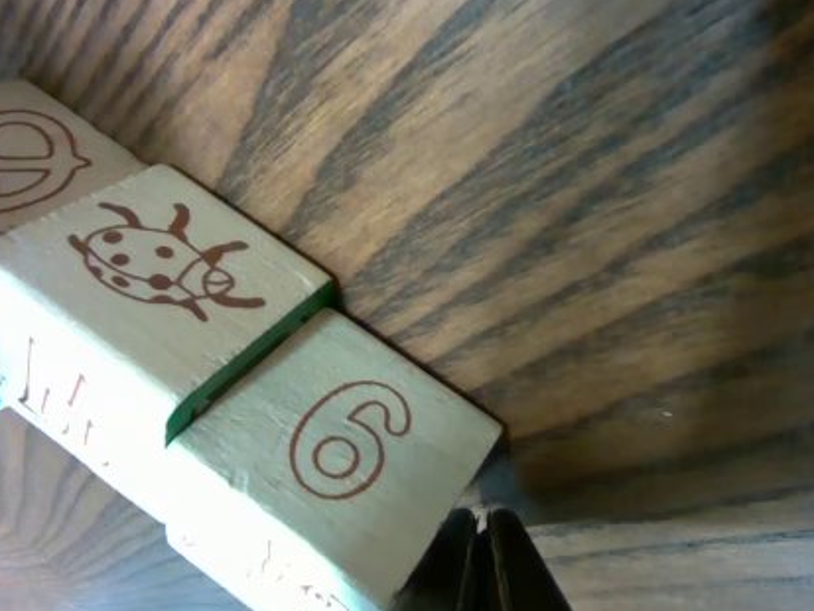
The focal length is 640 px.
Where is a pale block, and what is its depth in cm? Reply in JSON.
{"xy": [135, 294], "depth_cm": 7.5}
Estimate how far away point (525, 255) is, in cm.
7.1
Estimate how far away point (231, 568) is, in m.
0.08
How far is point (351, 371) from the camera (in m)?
0.09
